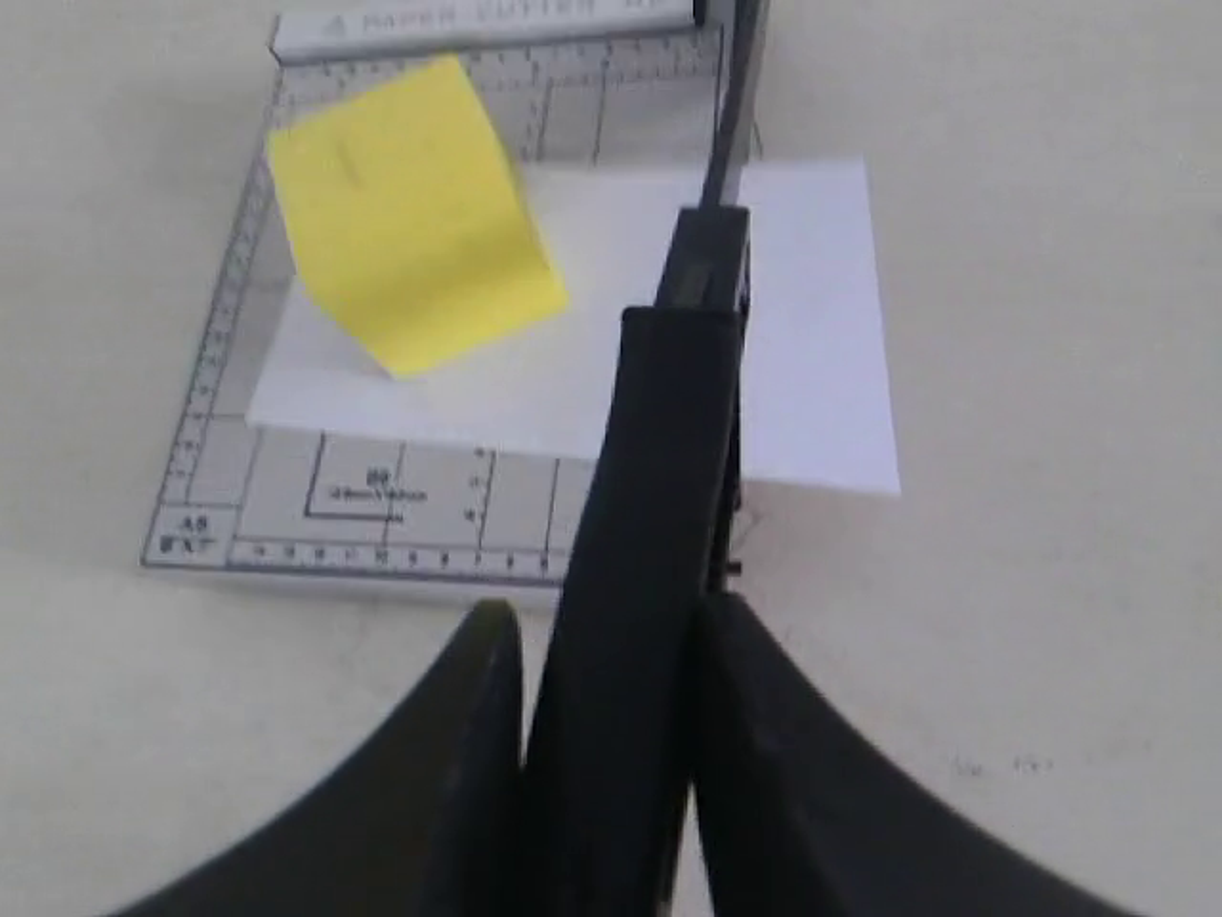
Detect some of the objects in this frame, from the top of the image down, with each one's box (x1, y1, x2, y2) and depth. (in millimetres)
- yellow sticky note pad: [267, 57, 567, 374], 242 mm
- white paper: [248, 162, 899, 493], 261 mm

